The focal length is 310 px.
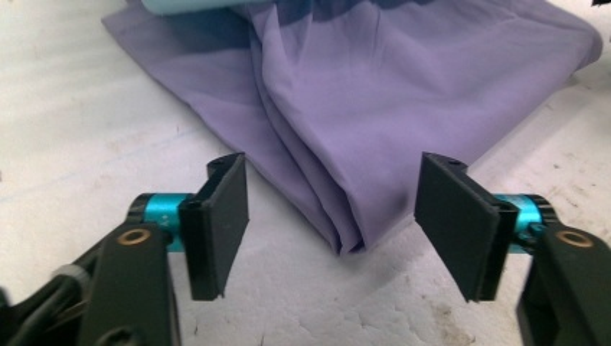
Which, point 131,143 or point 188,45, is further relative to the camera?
point 188,45

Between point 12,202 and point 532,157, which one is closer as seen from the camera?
point 12,202

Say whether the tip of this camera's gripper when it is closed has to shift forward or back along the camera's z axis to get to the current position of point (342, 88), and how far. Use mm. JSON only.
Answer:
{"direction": "forward", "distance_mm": 28}

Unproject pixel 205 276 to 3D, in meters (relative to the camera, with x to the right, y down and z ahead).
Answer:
(-0.023, 0.023, 0.071)

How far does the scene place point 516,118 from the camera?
0.496 feet

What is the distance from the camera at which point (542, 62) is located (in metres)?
0.17

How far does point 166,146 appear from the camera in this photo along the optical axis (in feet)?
0.44

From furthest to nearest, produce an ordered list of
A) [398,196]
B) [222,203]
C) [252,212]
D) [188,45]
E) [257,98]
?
[188,45] > [257,98] > [252,212] > [398,196] > [222,203]

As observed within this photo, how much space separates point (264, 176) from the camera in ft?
0.39

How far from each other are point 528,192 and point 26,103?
0.23 meters

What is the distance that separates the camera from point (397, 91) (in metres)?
0.14

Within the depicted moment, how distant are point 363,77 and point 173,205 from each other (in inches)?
4.21

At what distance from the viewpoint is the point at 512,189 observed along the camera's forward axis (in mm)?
140

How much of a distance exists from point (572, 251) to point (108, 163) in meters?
0.15

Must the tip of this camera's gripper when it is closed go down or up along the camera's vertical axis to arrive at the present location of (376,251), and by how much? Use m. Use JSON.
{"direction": "down", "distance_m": 0.027}

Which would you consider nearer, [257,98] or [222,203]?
[222,203]

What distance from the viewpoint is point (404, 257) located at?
118mm

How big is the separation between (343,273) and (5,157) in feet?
0.46

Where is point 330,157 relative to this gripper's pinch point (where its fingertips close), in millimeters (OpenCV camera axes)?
(-2, -7, -16)

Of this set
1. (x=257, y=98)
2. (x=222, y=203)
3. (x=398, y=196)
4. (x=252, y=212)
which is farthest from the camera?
(x=257, y=98)

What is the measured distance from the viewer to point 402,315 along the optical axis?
0.11 m

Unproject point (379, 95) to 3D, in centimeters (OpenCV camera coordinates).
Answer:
(3.3, -3.4, 13.9)

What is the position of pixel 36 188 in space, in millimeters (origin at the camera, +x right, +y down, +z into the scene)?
(-102, 6, 118)

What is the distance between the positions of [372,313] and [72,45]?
7.68 inches

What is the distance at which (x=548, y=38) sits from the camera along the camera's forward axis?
0.589ft

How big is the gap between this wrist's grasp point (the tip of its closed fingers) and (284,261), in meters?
0.03

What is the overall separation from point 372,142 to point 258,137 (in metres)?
0.05
